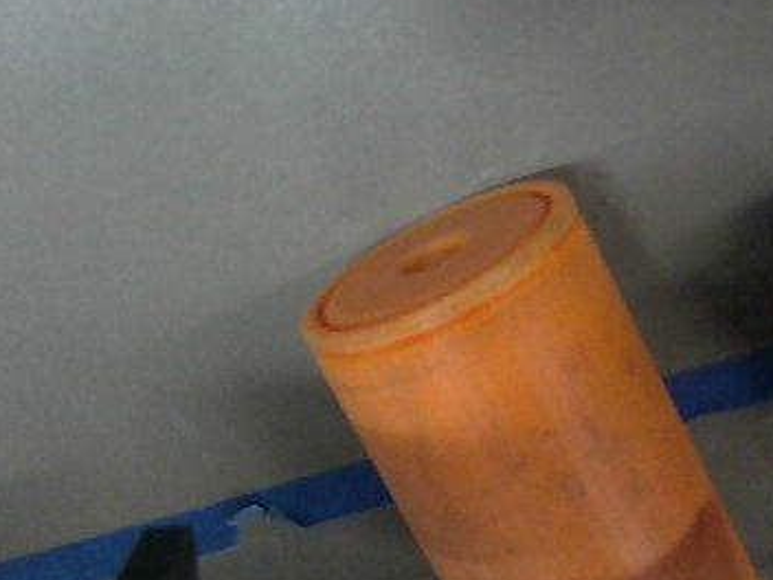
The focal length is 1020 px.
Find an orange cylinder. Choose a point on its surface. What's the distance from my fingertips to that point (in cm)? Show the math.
Where the fingertips would meet: at (497, 544), depth ≈ 16.0 cm
Orange cylinder: at (484, 357), depth ≈ 13.6 cm
Forward = object depth - fingertip depth = 13.6 - 16.0 = -2.4 cm
Right of the fingertips ≈ -0.4 cm
Down from the fingertips ≈ -3.4 cm
Distance = √(forward² + right² + down²) = √((-2.4)² + (-0.4)² + (-3.4)²) = 4.2 cm
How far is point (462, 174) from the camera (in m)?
0.17
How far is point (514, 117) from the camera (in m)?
0.17
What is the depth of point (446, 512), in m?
0.14
